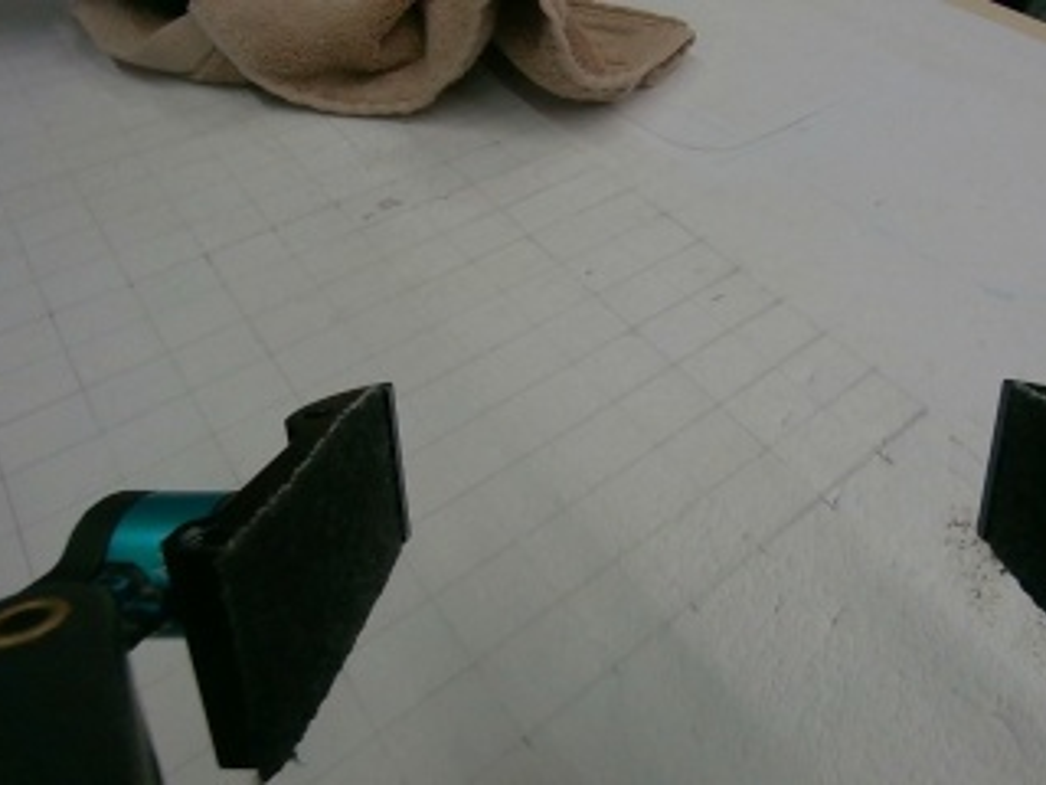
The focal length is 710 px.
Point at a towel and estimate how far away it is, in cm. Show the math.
Pixel: (344, 57)
Endpoints: (112, 57), (678, 57)
Apparent size = 678 − 112 = 566 px
True size ≈ 25.0 cm
Distance from the camera = focal length × true size / apparent size = 710 × 25.0 / 566 = 31.4 cm
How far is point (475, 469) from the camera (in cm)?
18.9
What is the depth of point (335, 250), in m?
0.243
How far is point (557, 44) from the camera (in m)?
0.274
